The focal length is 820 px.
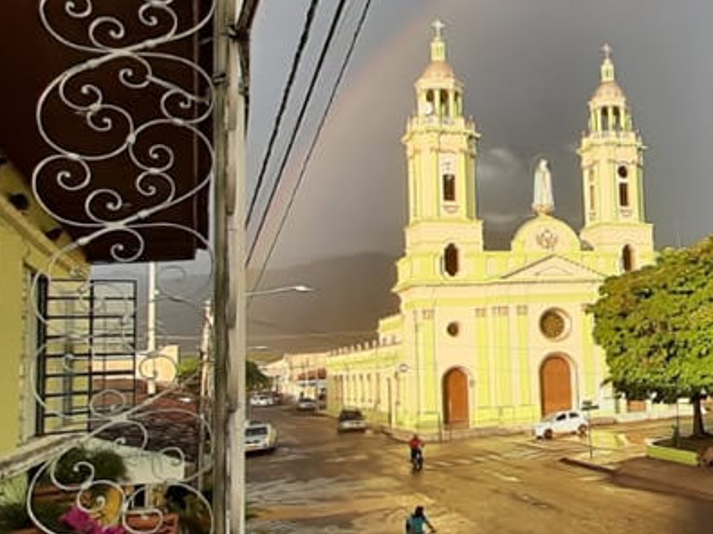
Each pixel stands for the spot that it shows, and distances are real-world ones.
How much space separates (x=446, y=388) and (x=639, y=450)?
1481 cm

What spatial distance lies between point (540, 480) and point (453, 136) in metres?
25.6

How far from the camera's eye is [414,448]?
93.5 ft

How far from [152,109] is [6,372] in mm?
2920

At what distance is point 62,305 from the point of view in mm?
10859

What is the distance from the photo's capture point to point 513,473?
26.9 meters

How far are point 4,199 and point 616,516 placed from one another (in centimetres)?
1573

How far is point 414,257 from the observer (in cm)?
4523

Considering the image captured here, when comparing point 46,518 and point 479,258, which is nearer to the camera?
point 46,518

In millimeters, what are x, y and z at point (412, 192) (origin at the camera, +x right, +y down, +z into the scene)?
(3476, -4278, 47030)

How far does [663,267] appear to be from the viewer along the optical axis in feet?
85.1

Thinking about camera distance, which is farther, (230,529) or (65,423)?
(65,423)

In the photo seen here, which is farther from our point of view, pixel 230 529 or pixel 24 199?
pixel 24 199

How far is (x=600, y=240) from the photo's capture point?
47.7 meters

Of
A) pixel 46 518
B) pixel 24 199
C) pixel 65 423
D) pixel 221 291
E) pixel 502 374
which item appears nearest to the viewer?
pixel 221 291

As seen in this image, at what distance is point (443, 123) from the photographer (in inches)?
1828

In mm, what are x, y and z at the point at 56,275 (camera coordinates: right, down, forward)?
(-3187, 88, 9966)

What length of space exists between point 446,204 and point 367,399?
1749 cm

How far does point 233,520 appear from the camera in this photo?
8.50 ft

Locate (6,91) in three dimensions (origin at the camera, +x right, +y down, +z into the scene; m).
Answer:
(-2.04, -1.07, 5.50)

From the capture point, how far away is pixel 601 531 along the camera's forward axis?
16972mm

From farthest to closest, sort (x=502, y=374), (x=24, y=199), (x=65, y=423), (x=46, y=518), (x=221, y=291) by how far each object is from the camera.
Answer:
1. (x=502, y=374)
2. (x=65, y=423)
3. (x=24, y=199)
4. (x=46, y=518)
5. (x=221, y=291)

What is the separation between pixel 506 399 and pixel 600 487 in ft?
67.4
